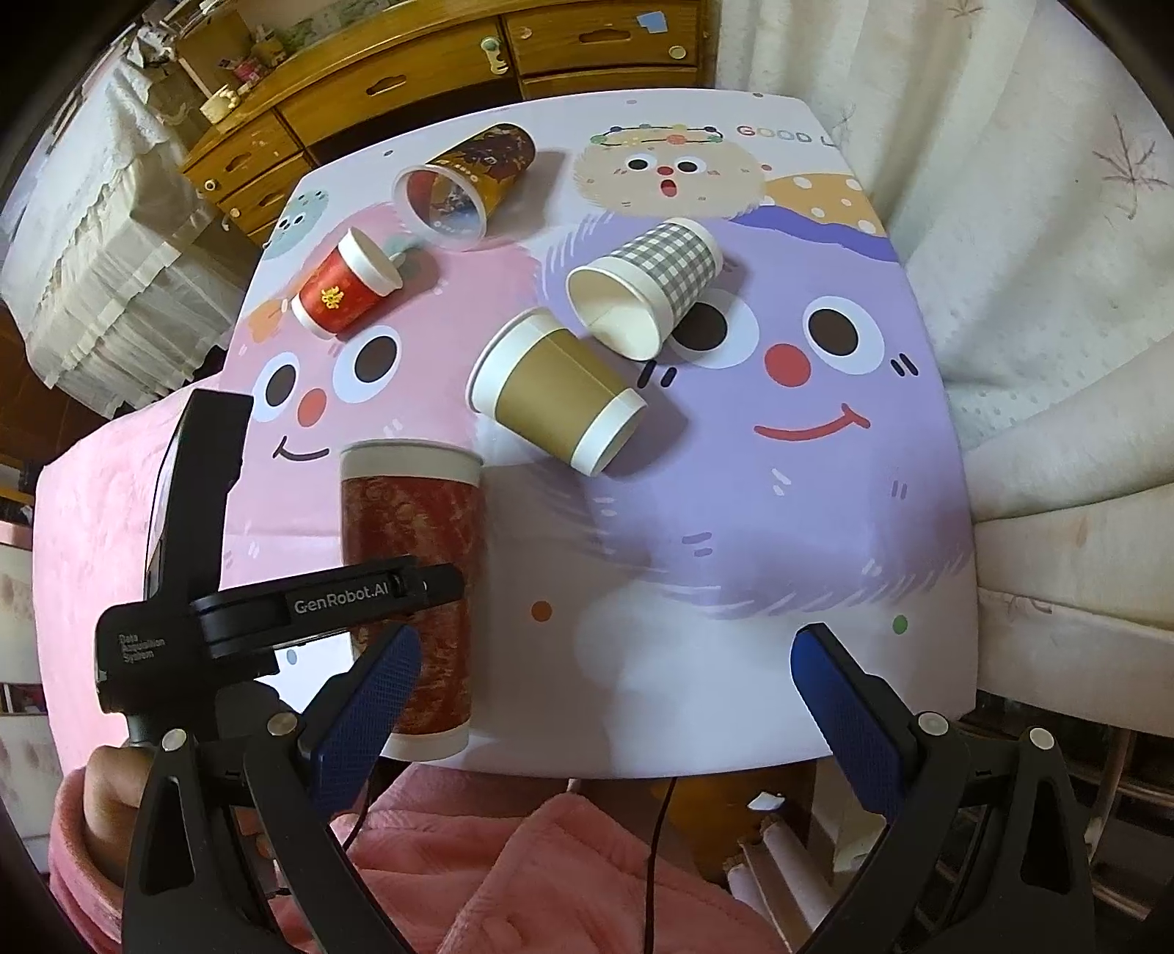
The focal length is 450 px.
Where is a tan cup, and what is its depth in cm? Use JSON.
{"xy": [540, 382], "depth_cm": 24.7}
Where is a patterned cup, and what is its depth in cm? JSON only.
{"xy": [629, 296], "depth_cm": 26.0}
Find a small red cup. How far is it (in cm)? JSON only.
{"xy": [356, 276], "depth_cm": 29.3}
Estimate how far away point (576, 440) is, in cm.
25.4
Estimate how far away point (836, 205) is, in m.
0.329
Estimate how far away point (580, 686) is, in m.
0.281
